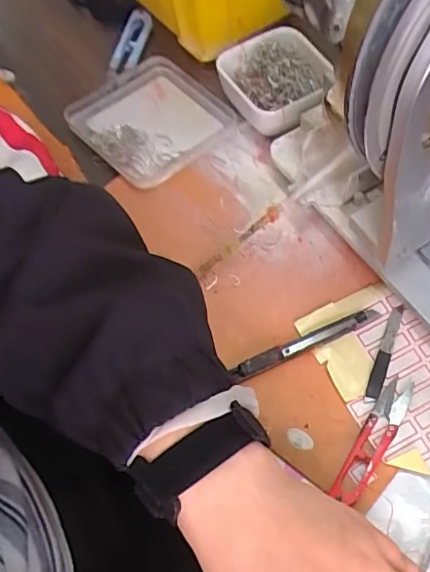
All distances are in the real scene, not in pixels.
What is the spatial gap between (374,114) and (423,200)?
3.00 inches

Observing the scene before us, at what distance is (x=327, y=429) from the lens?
0.329 metres

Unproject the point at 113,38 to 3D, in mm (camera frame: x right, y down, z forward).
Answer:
(-78, -206, 586)

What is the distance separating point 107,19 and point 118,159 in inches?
6.83

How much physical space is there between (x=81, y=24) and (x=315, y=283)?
1.159ft

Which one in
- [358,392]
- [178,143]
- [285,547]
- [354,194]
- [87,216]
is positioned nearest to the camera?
[285,547]

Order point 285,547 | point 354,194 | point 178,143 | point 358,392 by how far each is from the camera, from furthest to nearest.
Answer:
1. point 178,143
2. point 354,194
3. point 358,392
4. point 285,547

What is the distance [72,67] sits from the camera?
57.3 cm

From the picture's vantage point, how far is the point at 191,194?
469 mm

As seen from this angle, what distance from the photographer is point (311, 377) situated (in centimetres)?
35.3

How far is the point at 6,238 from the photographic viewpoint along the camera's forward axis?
0.880 feet

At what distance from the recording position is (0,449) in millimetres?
364

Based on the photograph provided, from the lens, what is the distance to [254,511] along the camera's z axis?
8.98 inches

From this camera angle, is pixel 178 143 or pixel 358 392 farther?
pixel 178 143

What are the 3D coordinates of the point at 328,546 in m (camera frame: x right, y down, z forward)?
(0.054, 0.126, 0.219)

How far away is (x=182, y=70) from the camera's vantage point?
21.44 inches

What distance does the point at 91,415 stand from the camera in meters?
0.256

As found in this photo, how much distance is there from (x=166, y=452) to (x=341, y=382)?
0.508 feet

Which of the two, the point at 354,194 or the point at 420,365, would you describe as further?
the point at 354,194

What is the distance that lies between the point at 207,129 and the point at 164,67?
78 millimetres

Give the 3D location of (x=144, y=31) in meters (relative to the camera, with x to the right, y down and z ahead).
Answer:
(-0.050, -0.212, 0.581)

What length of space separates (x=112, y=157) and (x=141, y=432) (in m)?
0.298

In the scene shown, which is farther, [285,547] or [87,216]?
[87,216]
